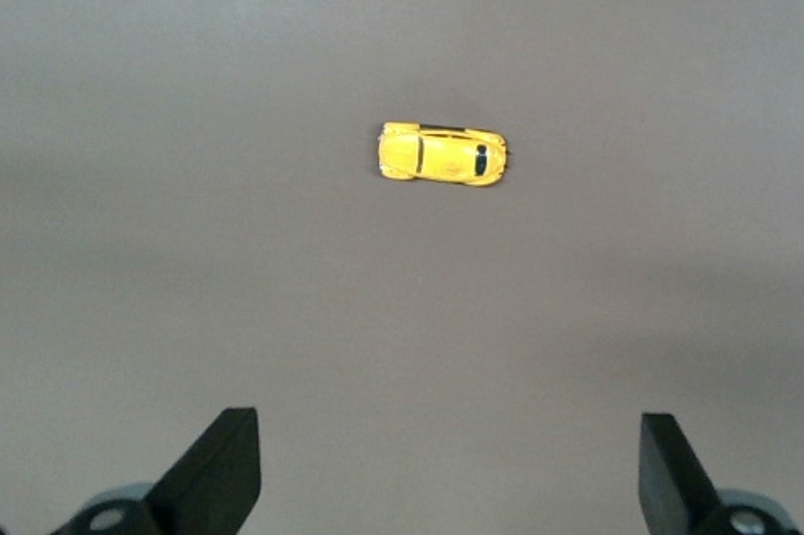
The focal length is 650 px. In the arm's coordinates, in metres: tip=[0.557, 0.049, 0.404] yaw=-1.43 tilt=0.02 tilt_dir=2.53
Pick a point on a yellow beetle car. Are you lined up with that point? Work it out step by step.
Yellow beetle car: pixel (457, 155)
Spot straight below the gripper: (487, 197)
Gap right in the image ≈ -0.023 m
Gap up in the image ≈ 0.041 m
Image right, in the arm's axes = (cos(yaw), sin(yaw)) = (cos(-1.43), sin(-1.43)) = (0.140, -0.990)
Image up, in the arm's axes = (-sin(yaw), cos(yaw)) = (0.990, 0.140)
Move = gap right × image right + gap up × image up = -0.023 × (0.140, -0.990) + 0.041 × (0.990, 0.140) = (0.037, 0.029) m
Target = tip + move = (0.557, 0.049) + (0.037, 0.029) = (0.594, 0.078) m
Length of the move = √(0.037² + 0.029²) = 0.047 m
Lined up (within 0.02 m)? 0.047 ≥ 0.02, so no
